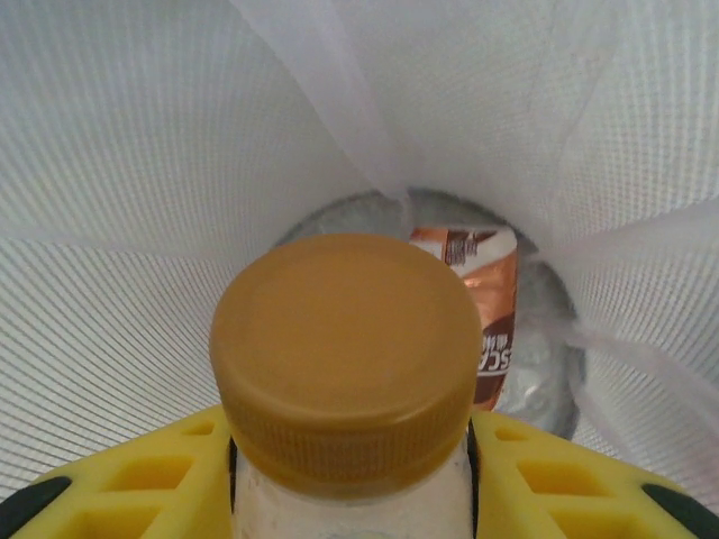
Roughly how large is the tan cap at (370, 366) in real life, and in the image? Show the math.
Physical size ~ 3.6 cm
Endpoints: (214, 366), (476, 366)
Size in the image = 476 - 214 = 262 px
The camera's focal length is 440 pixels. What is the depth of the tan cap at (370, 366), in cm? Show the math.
Depth = focal length * physical size / size in the image = 440 * 3.6 / 262 = 6.0 cm
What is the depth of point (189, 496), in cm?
6.1
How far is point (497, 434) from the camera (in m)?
0.080
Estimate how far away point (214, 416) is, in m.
0.085
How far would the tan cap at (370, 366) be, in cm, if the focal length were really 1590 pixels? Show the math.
Depth = focal length * physical size / size in the image = 1590 * 3.6 / 262 = 21.8 cm
